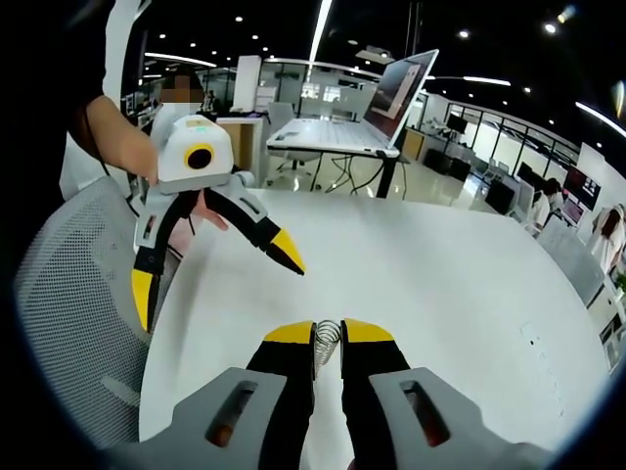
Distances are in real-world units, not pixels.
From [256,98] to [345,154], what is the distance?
17.461ft

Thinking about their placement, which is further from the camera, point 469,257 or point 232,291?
point 469,257

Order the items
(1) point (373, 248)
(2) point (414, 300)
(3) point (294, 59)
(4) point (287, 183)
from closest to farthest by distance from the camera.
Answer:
(2) point (414, 300) < (1) point (373, 248) < (4) point (287, 183) < (3) point (294, 59)

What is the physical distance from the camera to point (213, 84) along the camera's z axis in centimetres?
382.3

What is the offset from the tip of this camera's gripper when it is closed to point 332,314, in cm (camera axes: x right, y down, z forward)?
(0.9, 4.1, 11.8)

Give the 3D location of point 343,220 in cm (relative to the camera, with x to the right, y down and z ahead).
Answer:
(4.6, -2.3, 42.7)

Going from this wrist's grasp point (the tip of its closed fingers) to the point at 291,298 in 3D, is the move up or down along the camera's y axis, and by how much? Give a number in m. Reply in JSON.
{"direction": "down", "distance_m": 0.023}

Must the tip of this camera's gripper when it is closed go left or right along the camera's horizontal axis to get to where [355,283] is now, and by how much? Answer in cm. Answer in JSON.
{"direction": "right", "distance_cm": 4.6}

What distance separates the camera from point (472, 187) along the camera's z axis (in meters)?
3.917

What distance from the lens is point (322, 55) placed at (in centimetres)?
388.3

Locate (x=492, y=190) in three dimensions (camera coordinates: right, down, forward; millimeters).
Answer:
(3606, -878, 3206)

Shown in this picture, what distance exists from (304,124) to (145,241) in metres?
0.516

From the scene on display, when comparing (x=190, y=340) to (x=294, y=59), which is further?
(x=294, y=59)

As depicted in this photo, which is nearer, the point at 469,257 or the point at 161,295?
the point at 161,295

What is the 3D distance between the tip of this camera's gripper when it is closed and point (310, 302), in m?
0.135

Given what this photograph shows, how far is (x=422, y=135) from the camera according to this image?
4155 millimetres

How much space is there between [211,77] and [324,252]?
601.6cm

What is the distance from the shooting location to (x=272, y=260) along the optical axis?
30.5cm

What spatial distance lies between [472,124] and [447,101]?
3.240 ft

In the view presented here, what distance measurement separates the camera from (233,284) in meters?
0.256

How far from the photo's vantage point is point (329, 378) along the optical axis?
0.175 m

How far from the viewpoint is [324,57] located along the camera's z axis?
3.921 m

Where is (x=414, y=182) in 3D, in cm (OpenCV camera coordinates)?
(162.0, -86.5, 330.2)

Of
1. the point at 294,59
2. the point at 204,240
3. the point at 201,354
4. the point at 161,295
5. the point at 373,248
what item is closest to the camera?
the point at 201,354

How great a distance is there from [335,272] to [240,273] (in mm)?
140

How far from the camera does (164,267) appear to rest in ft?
0.789

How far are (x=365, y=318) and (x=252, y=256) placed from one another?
188mm
